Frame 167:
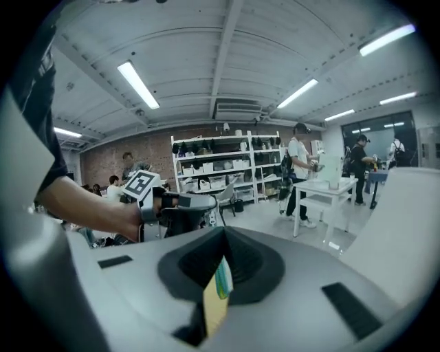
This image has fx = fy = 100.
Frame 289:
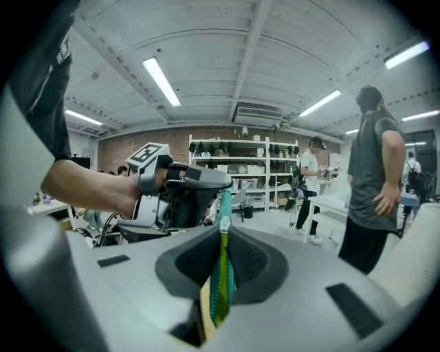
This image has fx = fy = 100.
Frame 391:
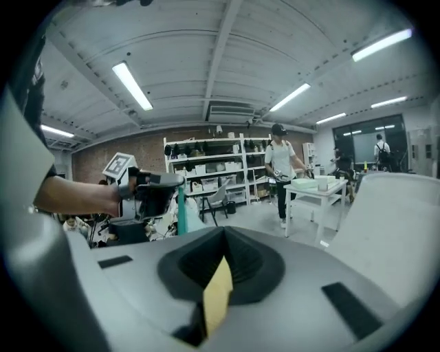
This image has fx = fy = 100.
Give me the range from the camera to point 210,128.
3.05 metres.

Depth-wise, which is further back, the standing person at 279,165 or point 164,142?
Point 164,142.

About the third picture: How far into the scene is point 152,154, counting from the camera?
2.88 metres.

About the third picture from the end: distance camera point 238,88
2.12 metres.

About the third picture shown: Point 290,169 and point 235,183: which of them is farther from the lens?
Point 235,183.

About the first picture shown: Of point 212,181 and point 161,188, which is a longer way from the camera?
Point 212,181.

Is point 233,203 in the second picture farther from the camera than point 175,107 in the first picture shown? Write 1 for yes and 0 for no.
0

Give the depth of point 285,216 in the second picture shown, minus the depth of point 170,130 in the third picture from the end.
-0.72 metres.

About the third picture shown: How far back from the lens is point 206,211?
2.77 metres.

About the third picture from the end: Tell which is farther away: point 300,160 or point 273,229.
Point 273,229.

